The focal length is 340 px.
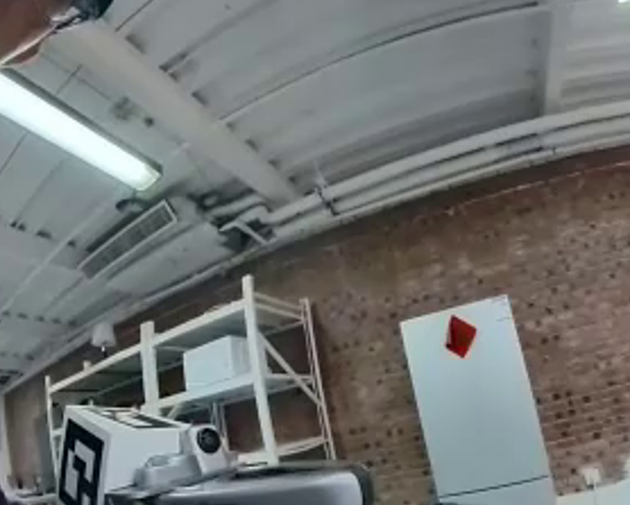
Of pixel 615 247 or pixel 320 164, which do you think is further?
pixel 320 164

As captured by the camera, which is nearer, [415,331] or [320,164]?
[415,331]

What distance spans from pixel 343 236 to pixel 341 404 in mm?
1213

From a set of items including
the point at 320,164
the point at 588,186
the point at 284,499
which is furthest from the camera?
the point at 320,164

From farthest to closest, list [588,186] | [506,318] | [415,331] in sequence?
[588,186] → [415,331] → [506,318]

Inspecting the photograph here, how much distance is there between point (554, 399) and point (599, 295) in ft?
2.37

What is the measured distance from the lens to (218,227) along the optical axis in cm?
265.3

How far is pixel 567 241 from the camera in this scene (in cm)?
178.2

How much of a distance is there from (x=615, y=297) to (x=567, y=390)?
26.29 inches

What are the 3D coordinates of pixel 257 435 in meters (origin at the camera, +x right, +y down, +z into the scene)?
(-0.490, 1.298, 2.360)

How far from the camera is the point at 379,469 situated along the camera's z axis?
1.89 metres

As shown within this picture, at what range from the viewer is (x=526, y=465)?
40.50 inches

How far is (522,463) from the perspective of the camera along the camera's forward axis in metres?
1.04

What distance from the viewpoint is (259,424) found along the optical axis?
2.38m

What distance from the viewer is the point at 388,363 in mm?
2102

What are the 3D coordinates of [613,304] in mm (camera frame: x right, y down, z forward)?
(1741, 236, 1499)

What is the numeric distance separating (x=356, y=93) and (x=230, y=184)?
115.5cm

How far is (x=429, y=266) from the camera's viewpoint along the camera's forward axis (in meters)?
2.20

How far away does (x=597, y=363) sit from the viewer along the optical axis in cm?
143.7

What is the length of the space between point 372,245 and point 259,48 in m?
1.40

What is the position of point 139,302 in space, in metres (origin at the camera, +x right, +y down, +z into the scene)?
(-1.763, 0.427, 3.486)

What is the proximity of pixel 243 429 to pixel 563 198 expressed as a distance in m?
2.84

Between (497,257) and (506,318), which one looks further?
(497,257)
